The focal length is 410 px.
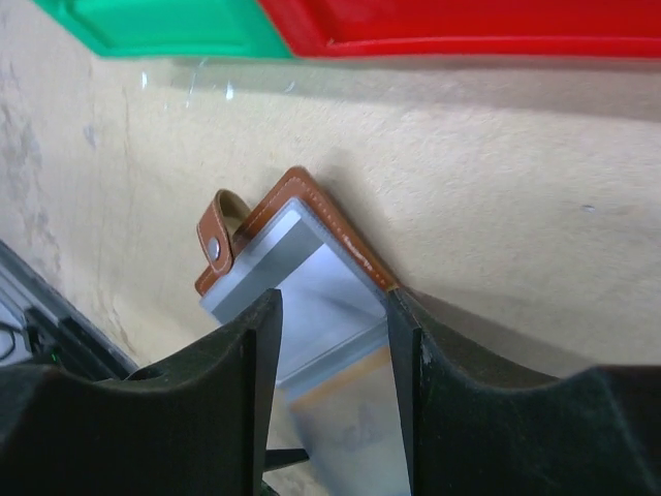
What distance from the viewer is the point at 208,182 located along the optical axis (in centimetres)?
21.2

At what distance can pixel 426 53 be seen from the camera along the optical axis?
9.8 cm

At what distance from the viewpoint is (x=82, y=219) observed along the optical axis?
321mm

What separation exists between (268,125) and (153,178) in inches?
4.09

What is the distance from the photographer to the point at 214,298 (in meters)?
0.186

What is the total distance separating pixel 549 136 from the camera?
11.4 centimetres

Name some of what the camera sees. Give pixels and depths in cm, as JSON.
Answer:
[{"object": "card holder", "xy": [310, 278], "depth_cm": 16.4}]

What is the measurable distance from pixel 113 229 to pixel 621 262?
30.4 cm

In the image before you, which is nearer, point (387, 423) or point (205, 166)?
point (387, 423)

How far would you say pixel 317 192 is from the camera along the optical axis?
0.152 metres

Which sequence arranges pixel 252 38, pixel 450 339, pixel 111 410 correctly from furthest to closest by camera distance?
pixel 252 38 > pixel 450 339 > pixel 111 410

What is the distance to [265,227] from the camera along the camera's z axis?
0.532ft

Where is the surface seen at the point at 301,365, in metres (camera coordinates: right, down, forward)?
(-0.017, 0.052, 0.188)

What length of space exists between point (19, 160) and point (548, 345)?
0.450 meters

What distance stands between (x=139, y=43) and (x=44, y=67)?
0.195 meters

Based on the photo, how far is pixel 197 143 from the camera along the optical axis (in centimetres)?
20.8

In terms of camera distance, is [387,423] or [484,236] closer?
[484,236]

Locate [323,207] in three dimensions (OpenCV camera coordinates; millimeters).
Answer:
(-5, -17, 153)
